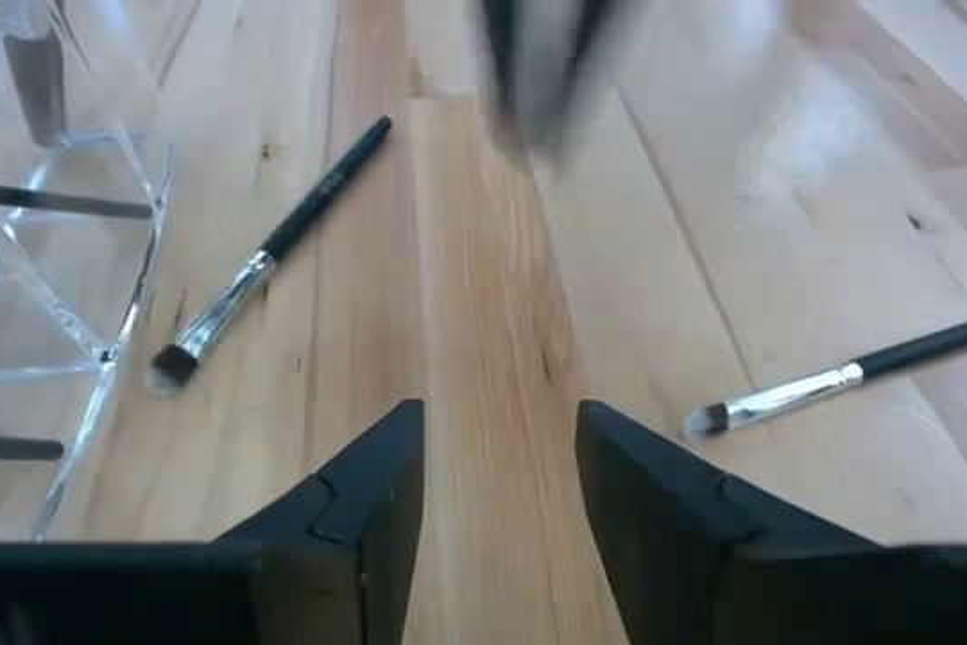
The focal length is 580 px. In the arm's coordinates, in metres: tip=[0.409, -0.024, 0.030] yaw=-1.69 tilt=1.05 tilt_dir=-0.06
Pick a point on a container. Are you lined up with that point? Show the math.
Container: at (36, 341)
Going straight down, the gripper lands at: (509, 509)
Gap right in the image ≈ -0.139 m
Gap up in the image ≈ 0.054 m
Image right, in the arm's axes = (cos(yaw), sin(yaw)) = (cos(-1.69), sin(-1.69)) = (-0.119, -0.993)
Image up, in the arm's axes = (-sin(yaw), cos(yaw)) = (0.993, -0.119)
Move = gap right × image right + gap up × image up = -0.139 × (-0.119, -0.993) + 0.054 × (0.993, -0.119) = (0.070, 0.132) m
Goal = tip + move = (0.409, -0.024) + (0.070, 0.132) = (0.479, 0.108) m
Length of the move = √(0.070² + 0.132²) = 0.149 m
Lined up (within 0.02 m)? 0.149 ≥ 0.02, so no
